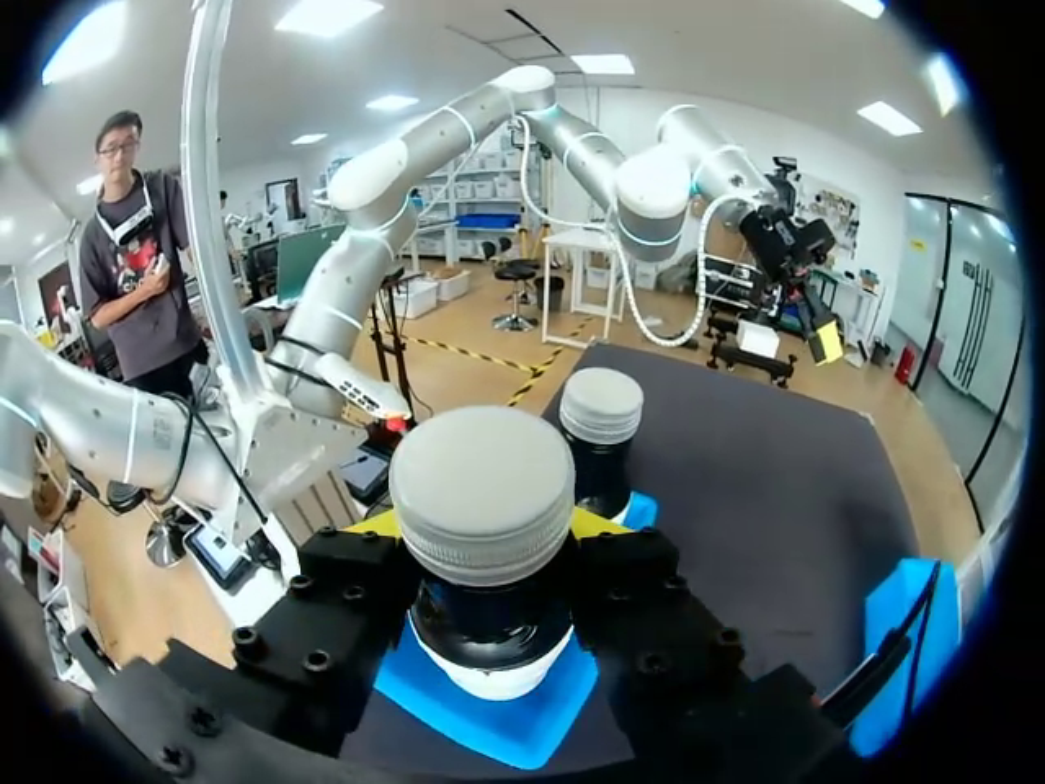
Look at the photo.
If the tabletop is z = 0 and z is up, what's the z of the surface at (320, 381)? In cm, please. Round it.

6 cm

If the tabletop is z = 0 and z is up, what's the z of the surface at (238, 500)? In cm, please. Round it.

0 cm

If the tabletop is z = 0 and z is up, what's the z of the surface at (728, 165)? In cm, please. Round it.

36 cm

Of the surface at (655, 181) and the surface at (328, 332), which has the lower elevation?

the surface at (328, 332)

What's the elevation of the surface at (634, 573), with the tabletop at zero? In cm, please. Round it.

22 cm

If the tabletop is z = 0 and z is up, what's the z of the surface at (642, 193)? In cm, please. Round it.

30 cm

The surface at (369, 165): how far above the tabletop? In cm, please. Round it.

35 cm

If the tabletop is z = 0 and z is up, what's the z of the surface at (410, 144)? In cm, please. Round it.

38 cm

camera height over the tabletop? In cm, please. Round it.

30 cm

